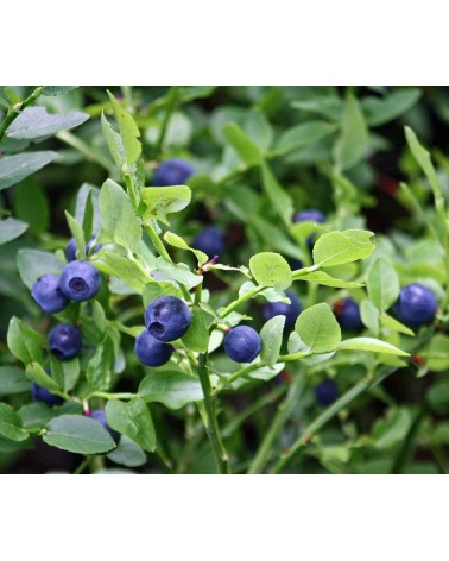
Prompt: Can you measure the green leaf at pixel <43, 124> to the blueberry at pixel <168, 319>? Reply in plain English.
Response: The distance is about 5.5 cm.

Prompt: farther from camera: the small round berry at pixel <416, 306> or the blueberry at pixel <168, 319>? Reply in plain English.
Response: Probably the small round berry.

